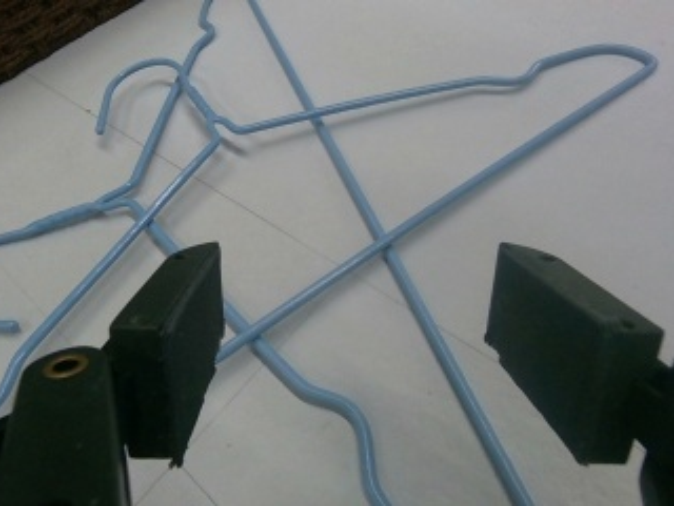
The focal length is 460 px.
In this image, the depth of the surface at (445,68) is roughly 259 millimetres.
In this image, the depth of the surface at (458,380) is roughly 155 millimetres.
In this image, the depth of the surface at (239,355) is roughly 169 millimetres.
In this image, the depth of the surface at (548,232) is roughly 188 millimetres.
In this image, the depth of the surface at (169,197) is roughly 216 millimetres.
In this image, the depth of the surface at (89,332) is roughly 181 millimetres.
